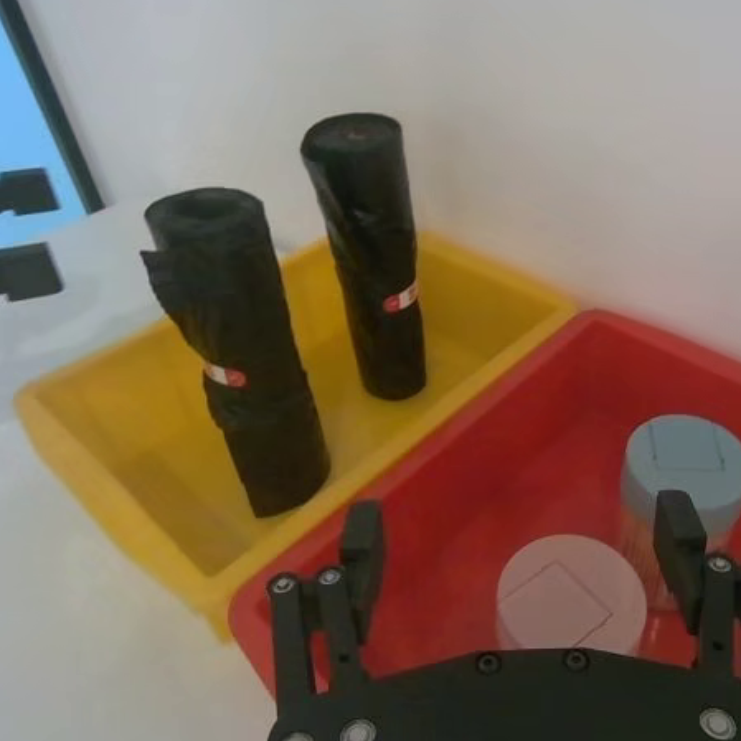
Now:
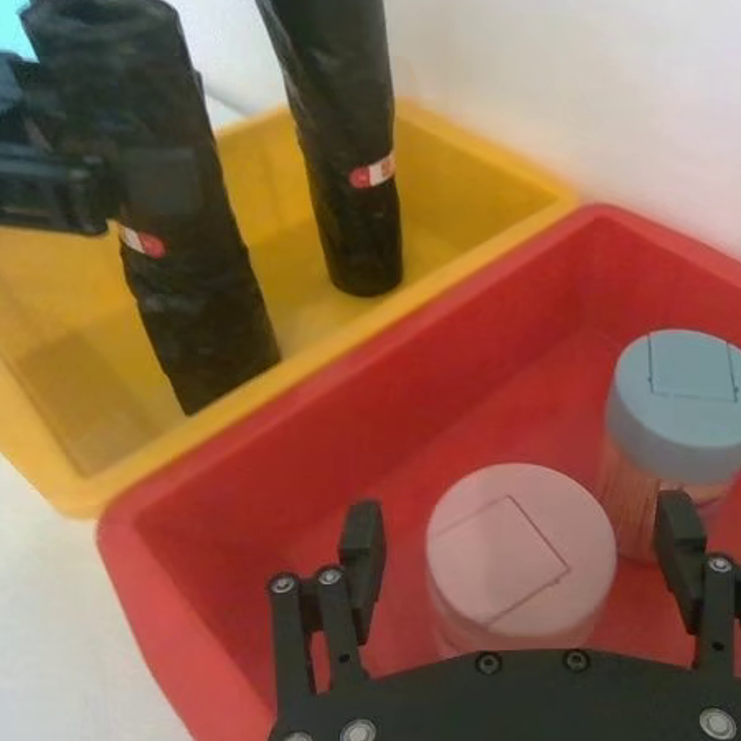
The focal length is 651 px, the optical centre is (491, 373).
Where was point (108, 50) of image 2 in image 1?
[217, 240]
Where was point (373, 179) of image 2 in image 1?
[402, 303]
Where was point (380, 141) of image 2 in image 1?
[407, 273]
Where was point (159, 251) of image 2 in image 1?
[241, 382]
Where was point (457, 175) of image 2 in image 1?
[469, 292]
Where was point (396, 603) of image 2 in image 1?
hidden
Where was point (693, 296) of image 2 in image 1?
[679, 381]
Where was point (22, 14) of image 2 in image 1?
[145, 214]
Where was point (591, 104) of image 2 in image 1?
[578, 231]
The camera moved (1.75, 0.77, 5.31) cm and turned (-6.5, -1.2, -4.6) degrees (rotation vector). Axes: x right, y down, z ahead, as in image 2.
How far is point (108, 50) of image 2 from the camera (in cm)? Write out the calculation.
In image 1: (217, 240)
Lens distortion: small
Without the rotation = (217, 240) rotated by (6.5, 1.2, 4.6) degrees = (239, 141)
Parallax in x = 239 - 108 = 131 px
Pixels from centre = 239 - 491 = -252 px
Depth = (focal length * move right - pixels from centre * move ahead) / parallax = (651 * 1.75 - (-252) * 5.31) / 131 = (1139.25 - (-1338.12)) / 131 = 2477.37 / 131 = 18.9 cm
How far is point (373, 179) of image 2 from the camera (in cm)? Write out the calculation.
In image 1: (402, 303)
Lens distortion: small
Without the rotation = (402, 303) rotated by (6.5, 1.2, 4.6) degrees = (423, 221)
Parallax in x = 423 - 373 = 50 px
Pixels from centre = 423 - 491 = -68 px
Depth = (focal length * move right - pixels from centre * move ahead) / parallax = (651 * 1.75 - (-68) * 5.31) / 50 = (1139.25 - (-361.08)) / 50 = 1500.33 / 50 = 30.0 cm
